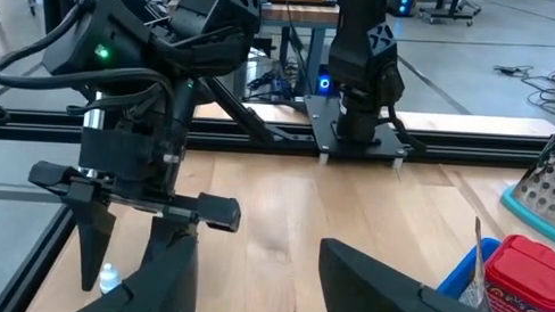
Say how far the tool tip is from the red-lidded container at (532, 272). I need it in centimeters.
about 25.3cm
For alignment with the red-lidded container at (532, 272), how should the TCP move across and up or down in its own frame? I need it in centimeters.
right by 20.2cm, down by 8.7cm
